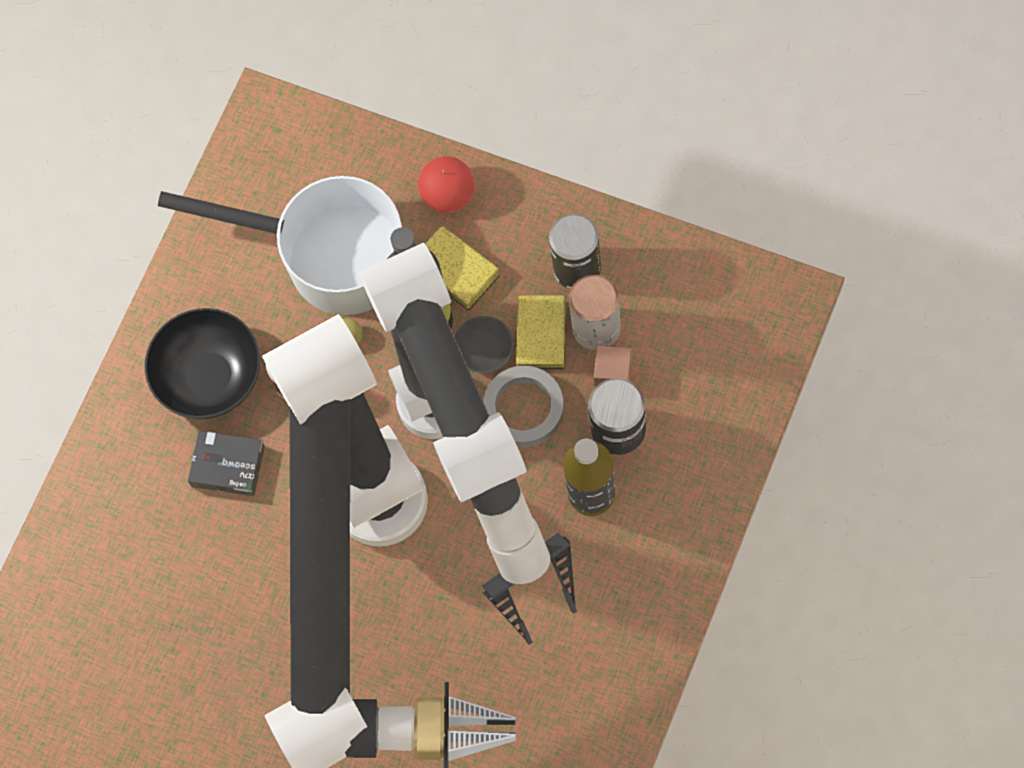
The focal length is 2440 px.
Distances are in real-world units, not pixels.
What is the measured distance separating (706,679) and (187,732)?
1.109 meters

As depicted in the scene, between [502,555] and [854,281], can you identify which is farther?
[854,281]

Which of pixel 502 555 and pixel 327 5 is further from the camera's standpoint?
pixel 327 5

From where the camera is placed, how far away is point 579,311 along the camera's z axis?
10.586 ft

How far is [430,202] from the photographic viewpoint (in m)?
3.373

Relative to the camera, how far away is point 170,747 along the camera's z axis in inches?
125.86

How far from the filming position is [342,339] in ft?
9.530

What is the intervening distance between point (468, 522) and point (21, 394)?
4.223 ft

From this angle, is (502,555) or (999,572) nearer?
(502,555)

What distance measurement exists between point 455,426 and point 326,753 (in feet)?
1.672

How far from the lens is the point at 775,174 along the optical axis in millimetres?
4306

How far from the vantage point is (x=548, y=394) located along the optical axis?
331.2 centimetres

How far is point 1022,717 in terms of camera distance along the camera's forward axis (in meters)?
3.967

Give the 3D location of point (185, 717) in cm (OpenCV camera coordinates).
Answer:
(-42.9, 43.8, 320.9)

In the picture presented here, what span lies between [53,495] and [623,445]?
77.9 centimetres

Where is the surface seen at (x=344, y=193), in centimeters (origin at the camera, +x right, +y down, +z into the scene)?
(-23.2, -26.4, 338.8)

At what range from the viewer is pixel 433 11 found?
4.455m
